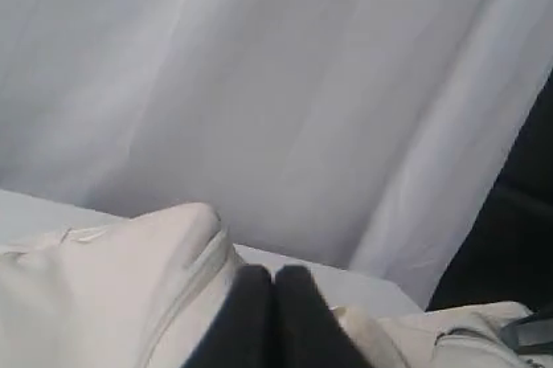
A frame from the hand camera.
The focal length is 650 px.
the bag at column 39, row 340 offset left or right (inches; positive means right): -5.2
the bag at column 39, row 340 distance to camera (inches): 14.9
